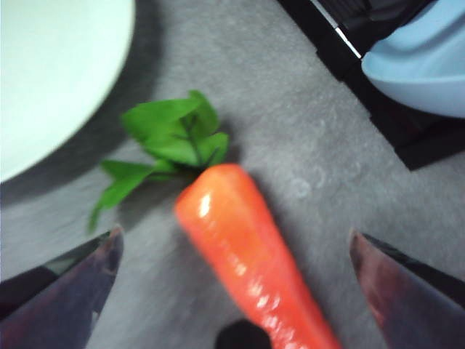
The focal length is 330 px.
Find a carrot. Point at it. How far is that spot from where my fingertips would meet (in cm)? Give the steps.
Where the fingertips would meet: pixel (238, 236), depth ≈ 13.4 cm
Carrot: pixel (243, 254), depth ≈ 14.4 cm
Ahead = object depth - fingertip depth = 14.4 - 13.4 = 1.0 cm
Right of the fingertips ≈ 0.3 cm
Down from the fingertips ≈ 1.0 cm
Straight-line distance = √(ahead² + right² + down²) = √(1.0² + 0.3² + 1.0²) = 1.4 cm
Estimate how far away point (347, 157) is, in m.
0.195
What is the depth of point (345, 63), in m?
0.194
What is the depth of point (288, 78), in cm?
20.2
